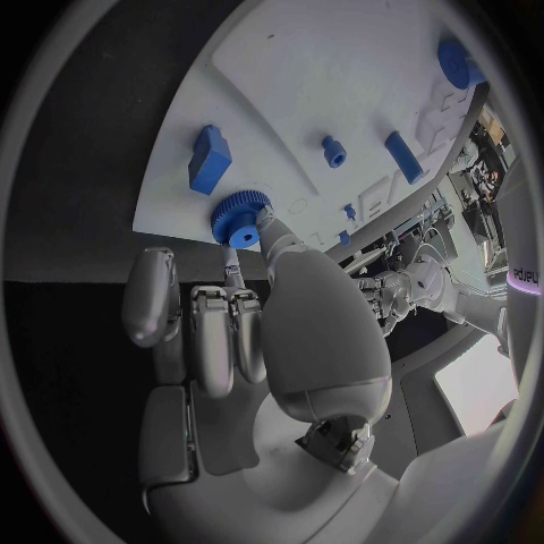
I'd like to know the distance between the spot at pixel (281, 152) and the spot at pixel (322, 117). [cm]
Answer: It comes to 3.6 cm.
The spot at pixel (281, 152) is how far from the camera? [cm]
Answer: Depth: 9.5 cm.
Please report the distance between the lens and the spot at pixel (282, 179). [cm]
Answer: 11.9 cm, roughly.
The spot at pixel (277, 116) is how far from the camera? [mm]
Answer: Approximately 60 mm.
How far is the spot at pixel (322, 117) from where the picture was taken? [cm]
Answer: Maybe 6.6 cm.
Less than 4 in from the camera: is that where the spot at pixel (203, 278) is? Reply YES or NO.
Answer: NO.
